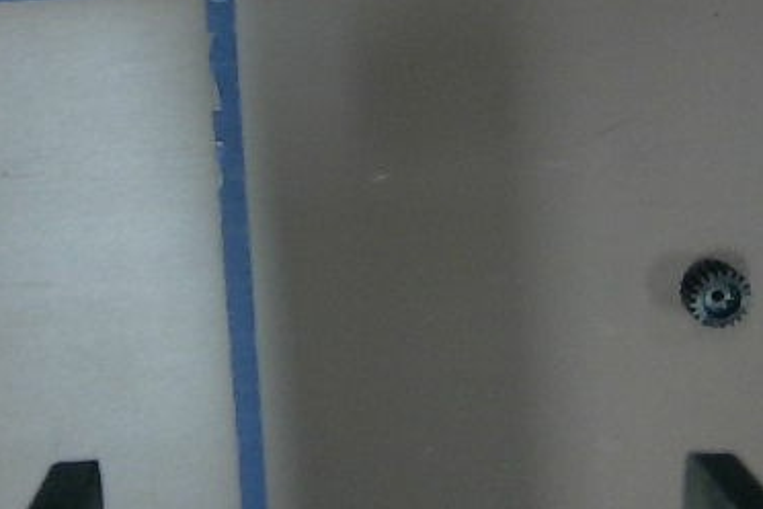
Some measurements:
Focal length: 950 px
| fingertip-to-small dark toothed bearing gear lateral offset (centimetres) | 13 to the right |
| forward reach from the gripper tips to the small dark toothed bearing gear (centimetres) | 17 |
